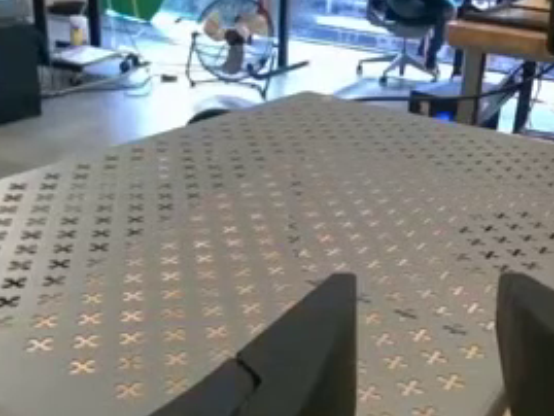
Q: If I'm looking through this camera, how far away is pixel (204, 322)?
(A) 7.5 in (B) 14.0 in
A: A
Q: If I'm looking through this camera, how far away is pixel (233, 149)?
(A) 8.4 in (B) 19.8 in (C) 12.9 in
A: C
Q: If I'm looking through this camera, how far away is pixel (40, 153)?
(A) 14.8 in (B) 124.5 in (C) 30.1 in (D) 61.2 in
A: B
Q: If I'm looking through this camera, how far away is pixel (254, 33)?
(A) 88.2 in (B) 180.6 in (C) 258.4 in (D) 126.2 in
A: B
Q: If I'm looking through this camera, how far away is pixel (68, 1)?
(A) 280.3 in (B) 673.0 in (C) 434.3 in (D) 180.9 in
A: D
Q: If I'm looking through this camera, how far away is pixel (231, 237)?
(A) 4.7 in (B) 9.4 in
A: B
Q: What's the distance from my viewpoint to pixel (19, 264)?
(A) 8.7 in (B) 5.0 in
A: A
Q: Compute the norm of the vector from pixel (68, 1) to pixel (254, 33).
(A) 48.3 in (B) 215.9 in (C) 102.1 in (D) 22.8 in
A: A
